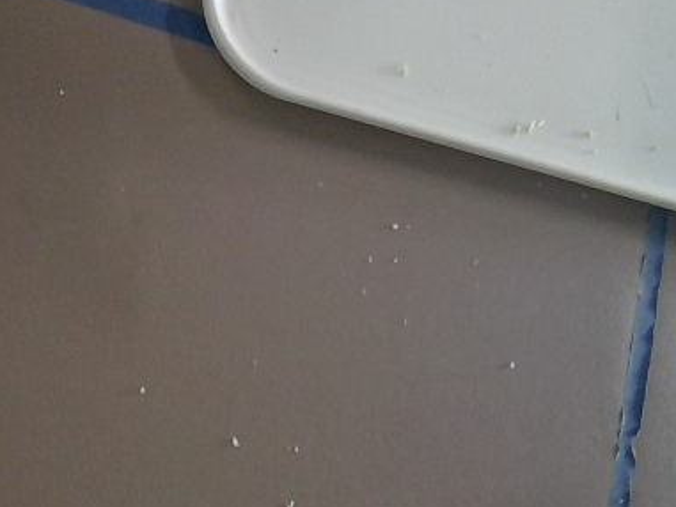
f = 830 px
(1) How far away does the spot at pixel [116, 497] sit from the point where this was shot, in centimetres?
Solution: The distance from the camera to the spot at pixel [116, 497] is 24.5 centimetres.
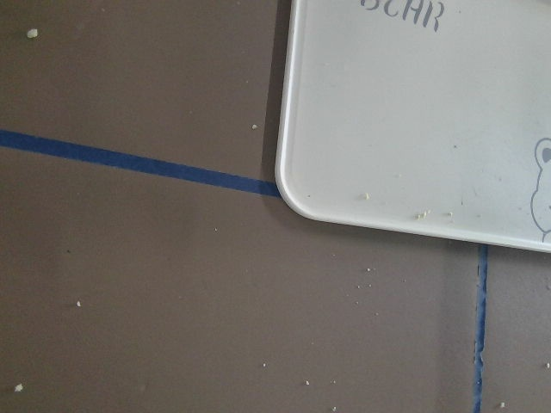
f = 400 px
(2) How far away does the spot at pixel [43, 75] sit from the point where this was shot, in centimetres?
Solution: The distance from the camera to the spot at pixel [43, 75] is 24.3 centimetres.
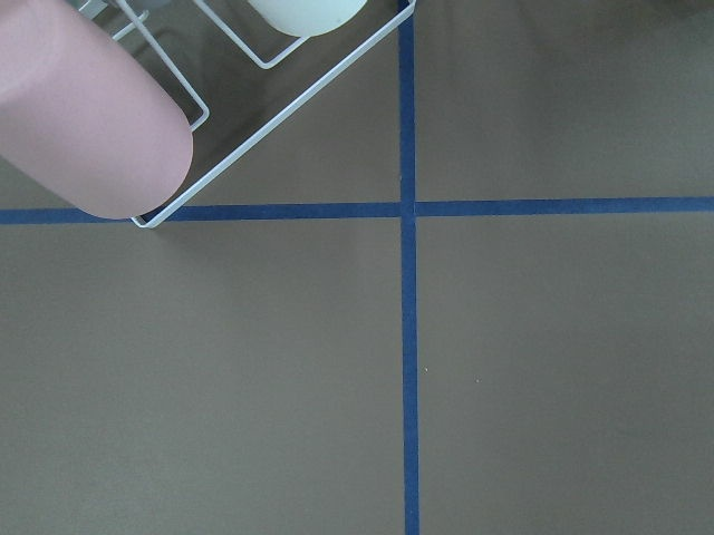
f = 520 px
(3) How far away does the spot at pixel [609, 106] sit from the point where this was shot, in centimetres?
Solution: The distance from the camera to the spot at pixel [609, 106] is 33.3 centimetres.
